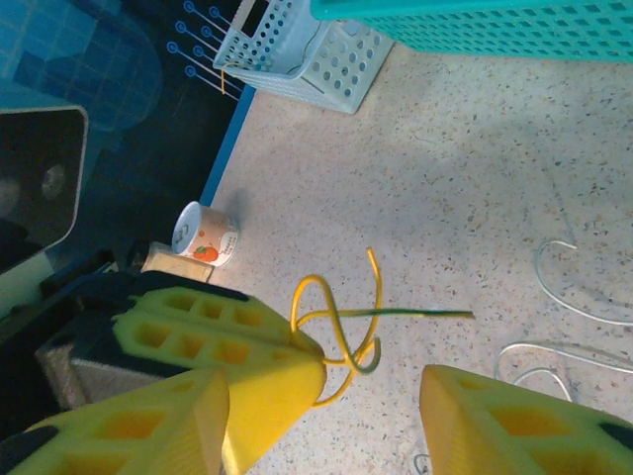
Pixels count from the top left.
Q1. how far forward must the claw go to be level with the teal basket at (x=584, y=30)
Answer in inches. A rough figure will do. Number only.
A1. 6

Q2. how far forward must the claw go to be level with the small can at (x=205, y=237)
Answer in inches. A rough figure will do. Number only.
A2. 15

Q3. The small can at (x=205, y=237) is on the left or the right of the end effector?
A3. left

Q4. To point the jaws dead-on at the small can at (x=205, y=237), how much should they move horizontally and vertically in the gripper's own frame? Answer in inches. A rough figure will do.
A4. 6 to the left, then 5 down

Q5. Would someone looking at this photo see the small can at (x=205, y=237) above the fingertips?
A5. yes

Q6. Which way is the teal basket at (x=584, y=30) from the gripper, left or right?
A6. right

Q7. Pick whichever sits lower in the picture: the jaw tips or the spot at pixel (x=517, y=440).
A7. the spot at pixel (x=517, y=440)

